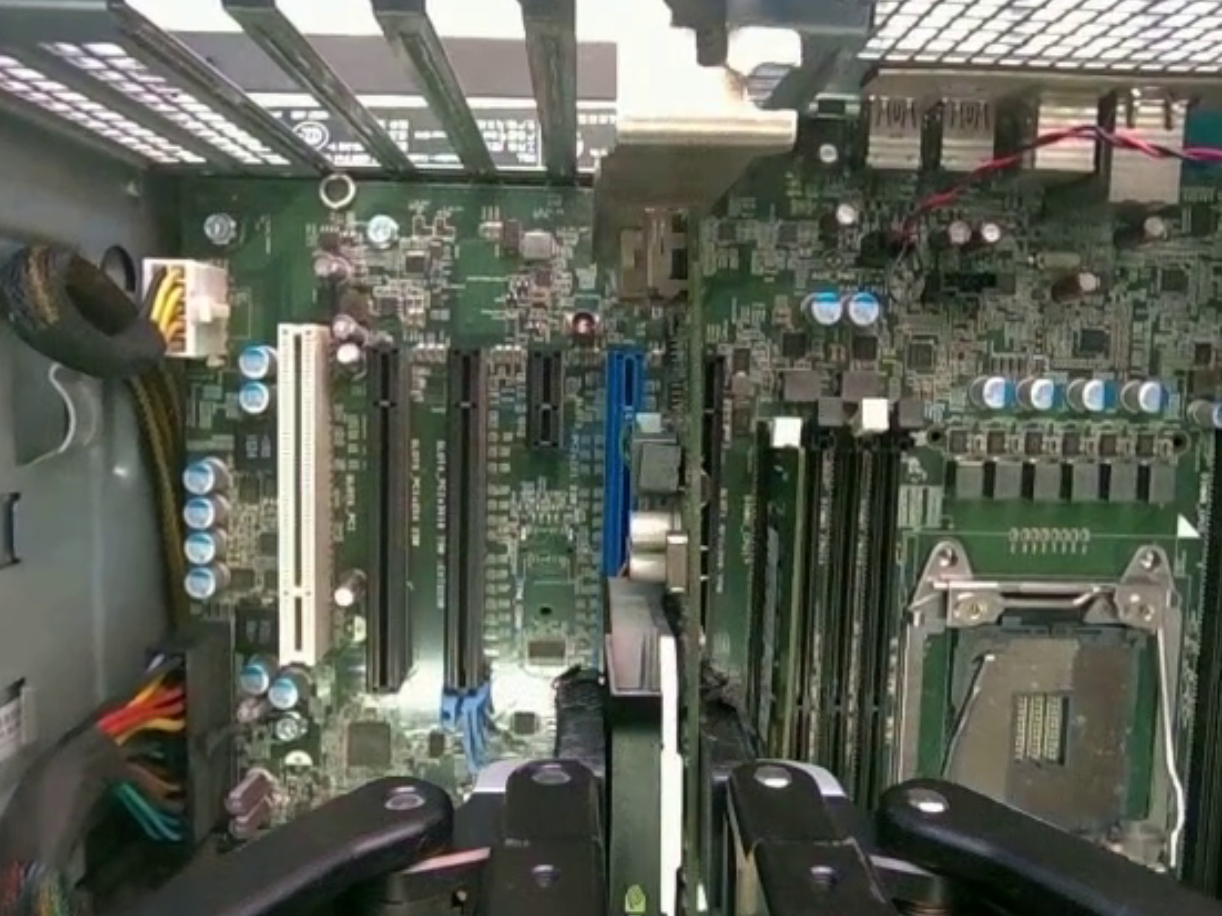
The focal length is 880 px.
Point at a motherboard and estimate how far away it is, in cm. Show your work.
Location: (948, 422)
Opposite edges: (185, 479), (1211, 511)
Apparent size = √((1211 − 185)² + (511 − 479)²) = 1026 px
Physical size ≈ 27.2 cm
Distance from the camera = focal length × physical size / apparent size = 880 × 27.2 / 1026 = 23.3 cm
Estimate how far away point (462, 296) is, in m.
0.226
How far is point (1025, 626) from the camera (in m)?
0.233
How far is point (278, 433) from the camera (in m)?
0.224
